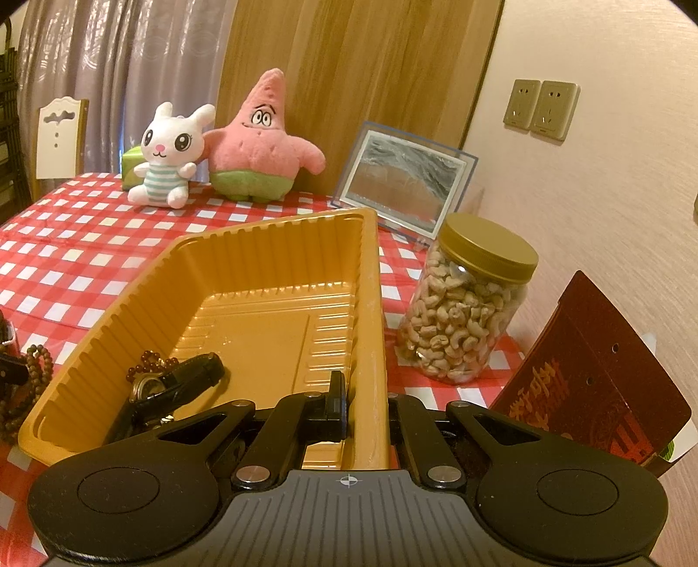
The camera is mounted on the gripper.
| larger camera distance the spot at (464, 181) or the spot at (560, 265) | The spot at (464, 181). |
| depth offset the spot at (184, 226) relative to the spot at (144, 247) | 2.5 inches. |
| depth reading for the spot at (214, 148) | 18.4 inches. |
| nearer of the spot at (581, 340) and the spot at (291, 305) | The spot at (581, 340). |
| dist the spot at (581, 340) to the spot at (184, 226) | 19.1 inches. |
